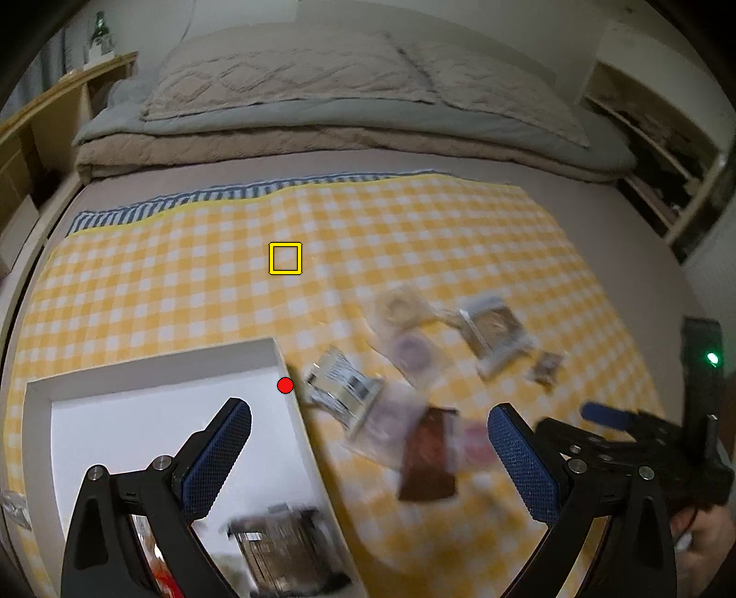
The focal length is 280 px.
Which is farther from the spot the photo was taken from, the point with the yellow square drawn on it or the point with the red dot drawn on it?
Checking the point with the yellow square drawn on it against the point with the red dot drawn on it, the farther from the camera turns out to be the point with the yellow square drawn on it.
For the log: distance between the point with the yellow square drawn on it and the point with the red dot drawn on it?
The Euclidean distance from the point with the yellow square drawn on it to the point with the red dot drawn on it measures 6.2 inches.
